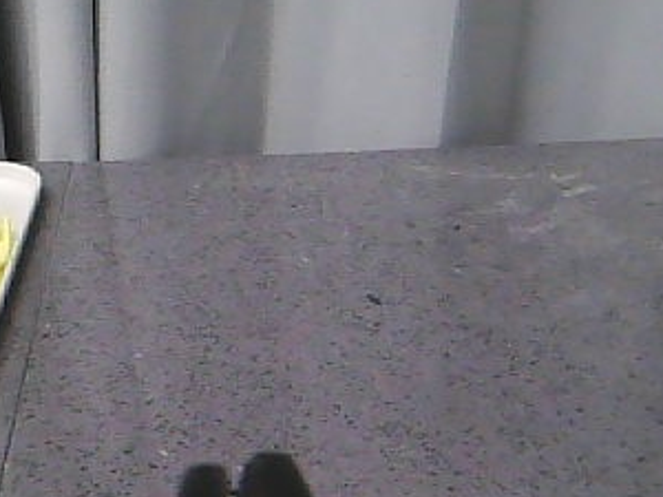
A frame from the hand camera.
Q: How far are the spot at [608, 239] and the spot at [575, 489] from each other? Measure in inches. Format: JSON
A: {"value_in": 8.6}
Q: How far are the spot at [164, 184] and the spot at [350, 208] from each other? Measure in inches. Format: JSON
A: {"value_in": 4.7}
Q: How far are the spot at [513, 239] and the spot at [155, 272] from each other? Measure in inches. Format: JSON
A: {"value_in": 7.9}
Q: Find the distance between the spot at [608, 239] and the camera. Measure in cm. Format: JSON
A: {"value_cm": 62.3}
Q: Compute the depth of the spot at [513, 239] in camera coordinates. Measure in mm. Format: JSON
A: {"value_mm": 620}
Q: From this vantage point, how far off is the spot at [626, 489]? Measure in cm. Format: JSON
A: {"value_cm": 43.7}
